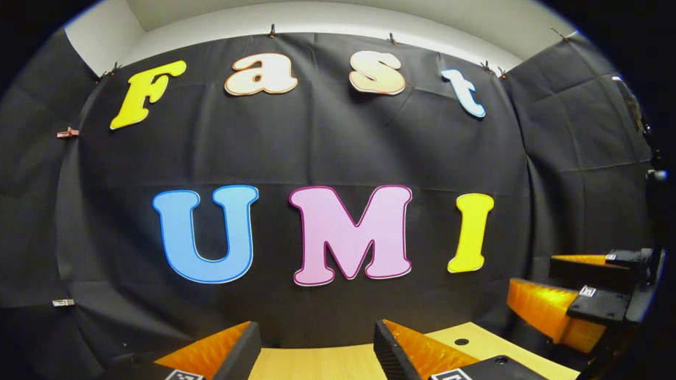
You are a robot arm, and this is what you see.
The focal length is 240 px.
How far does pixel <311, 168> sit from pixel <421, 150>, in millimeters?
roughly 357 millimeters
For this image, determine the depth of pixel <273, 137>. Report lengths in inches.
25.9 inches, roughly.
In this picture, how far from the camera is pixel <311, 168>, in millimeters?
It's about 662 millimeters away.
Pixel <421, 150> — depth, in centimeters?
Approximately 72.1 centimeters.
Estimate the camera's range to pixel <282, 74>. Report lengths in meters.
About 0.676 meters.
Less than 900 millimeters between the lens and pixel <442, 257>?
yes
